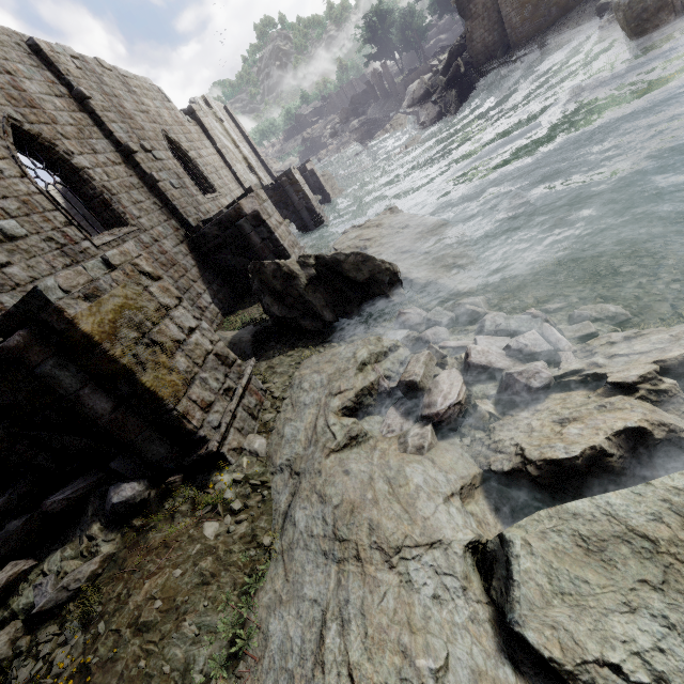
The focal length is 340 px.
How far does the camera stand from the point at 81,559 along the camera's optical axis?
4.44 meters

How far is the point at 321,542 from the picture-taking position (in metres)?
3.87

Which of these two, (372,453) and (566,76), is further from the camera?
(566,76)

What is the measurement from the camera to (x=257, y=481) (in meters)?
5.23

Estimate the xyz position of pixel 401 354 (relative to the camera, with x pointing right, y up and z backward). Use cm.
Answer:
(117, -24, -673)

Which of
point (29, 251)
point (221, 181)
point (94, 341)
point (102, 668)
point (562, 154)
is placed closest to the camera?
point (102, 668)

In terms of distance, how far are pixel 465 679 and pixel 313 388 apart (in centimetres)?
468

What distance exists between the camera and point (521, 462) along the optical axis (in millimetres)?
3740

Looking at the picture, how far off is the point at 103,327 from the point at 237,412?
8.32ft

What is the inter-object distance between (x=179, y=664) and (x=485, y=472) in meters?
3.81

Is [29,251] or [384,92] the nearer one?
[29,251]

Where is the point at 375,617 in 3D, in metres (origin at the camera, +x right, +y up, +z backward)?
(0.29, -2.39, -2.97)

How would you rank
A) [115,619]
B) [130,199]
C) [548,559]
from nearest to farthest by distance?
[548,559], [115,619], [130,199]

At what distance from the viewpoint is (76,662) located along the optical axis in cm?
348

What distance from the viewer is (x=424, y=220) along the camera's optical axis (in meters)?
11.7

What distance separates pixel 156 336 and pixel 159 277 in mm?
1327

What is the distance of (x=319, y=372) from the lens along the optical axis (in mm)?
7059

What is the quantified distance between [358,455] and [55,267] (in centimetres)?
762

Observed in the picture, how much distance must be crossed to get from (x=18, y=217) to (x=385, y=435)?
8707 mm

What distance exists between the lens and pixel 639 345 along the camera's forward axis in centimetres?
447

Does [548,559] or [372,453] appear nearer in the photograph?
[548,559]

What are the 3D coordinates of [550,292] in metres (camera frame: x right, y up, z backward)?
(4.27, 1.02, -7.00)

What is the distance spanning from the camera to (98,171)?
10.1 m
